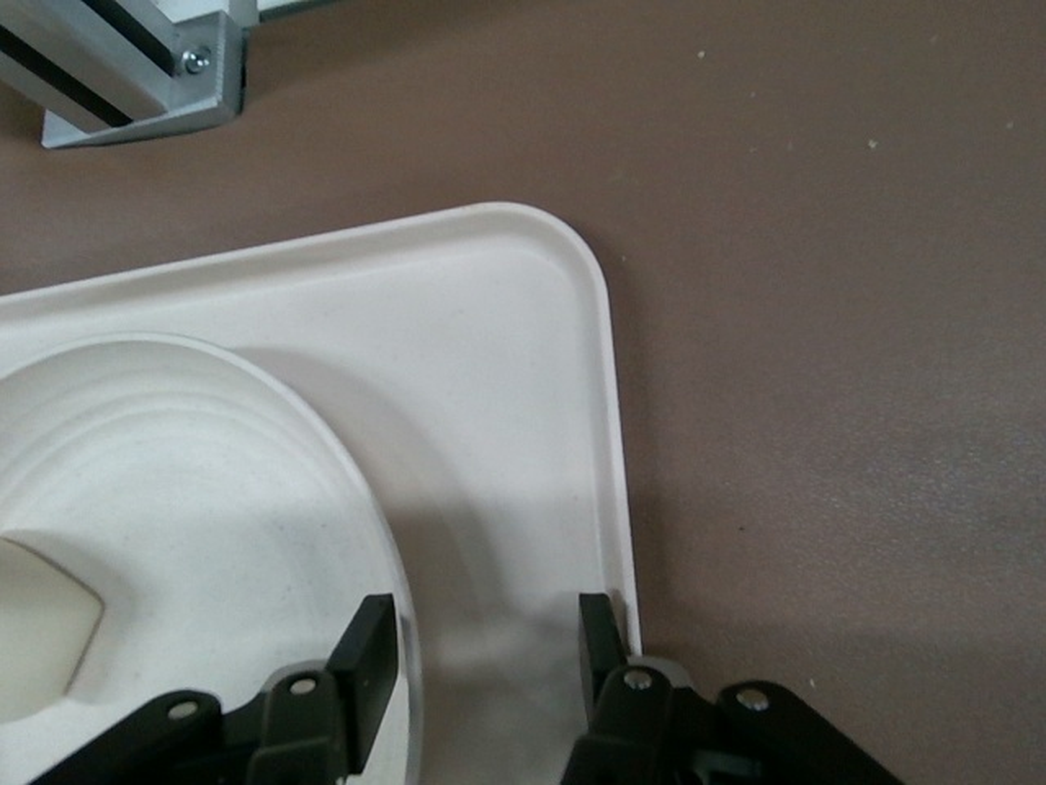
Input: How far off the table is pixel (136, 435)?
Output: roughly 0.016 m
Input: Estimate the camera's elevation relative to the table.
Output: roughly 0.171 m
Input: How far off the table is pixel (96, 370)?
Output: roughly 0.028 m
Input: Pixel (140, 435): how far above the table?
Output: roughly 0.016 m
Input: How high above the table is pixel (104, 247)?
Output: roughly 0.000 m
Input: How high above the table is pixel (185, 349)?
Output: roughly 0.029 m
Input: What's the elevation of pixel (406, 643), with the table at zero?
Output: roughly 0.019 m
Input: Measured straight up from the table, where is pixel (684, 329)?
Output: roughly 0.000 m
